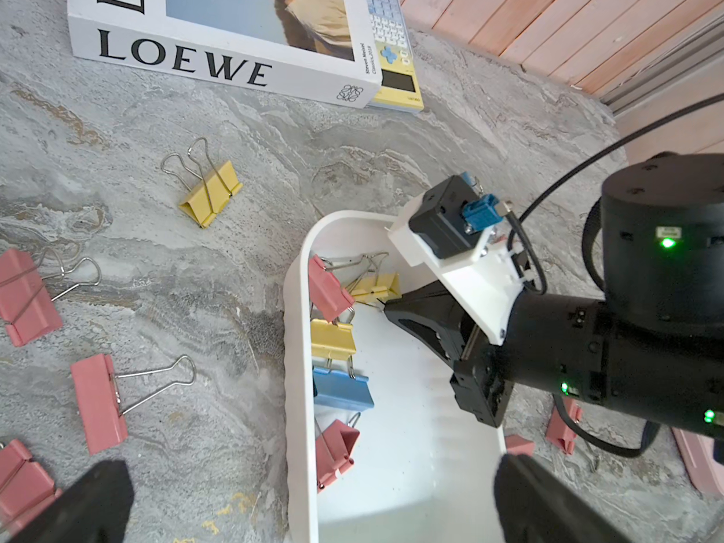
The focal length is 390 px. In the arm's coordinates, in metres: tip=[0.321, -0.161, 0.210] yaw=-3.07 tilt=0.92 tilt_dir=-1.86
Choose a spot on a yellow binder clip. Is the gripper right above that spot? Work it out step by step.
Yellow binder clip: pixel (208, 196)
Going straight down, the gripper lands at: (190, 433)
Gap right in the image ≈ -0.006 m, after correcting for the viewing angle (in raw pixels, the point is right of the landing spot)
Gap up in the image ≈ 0.155 m
Image right, in the arm's axes = (cos(yaw), sin(yaw)) = (cos(-3.07), sin(-3.07)) = (-0.997, -0.072)
Image up, in the arm's axes = (-sin(yaw), cos(yaw)) = (0.072, -0.997)
Move = gap right × image right + gap up × image up = -0.006 × (-0.997, -0.072) + 0.155 × (0.072, -0.997) = (0.017, -0.154) m
New position = tip + move = (0.321, -0.161) + (0.017, -0.154) = (0.338, -0.315) m
Distance to move = √(0.017² + (-0.154)²) = 0.155 m
Lined up (within 0.02 m)? 0.155 ≥ 0.02, so no
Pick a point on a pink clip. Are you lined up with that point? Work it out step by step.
Pink clip: pixel (328, 293)
Going straight down, the gripper lands at: (190, 433)
Gap right in the image ≈ 0.088 m
Gap up in the image ≈ 0.091 m
Image right, in the arm's axes = (cos(yaw), sin(yaw)) = (cos(-3.07), sin(-3.07)) = (-0.997, -0.072)
Image up, in the arm's axes = (-sin(yaw), cos(yaw)) = (0.072, -0.997)
Move = gap right × image right + gap up × image up = 0.088 × (-0.997, -0.072) + 0.091 × (0.072, -0.997) = (-0.081, -0.097) m
New position = tip + move = (0.321, -0.161) + (-0.081, -0.097) = (0.240, -0.258) m
Distance to move = √((-0.081)² + (-0.097)²) = 0.126 m
Lined up (within 0.02 m)? 0.126 ≥ 0.02, so no
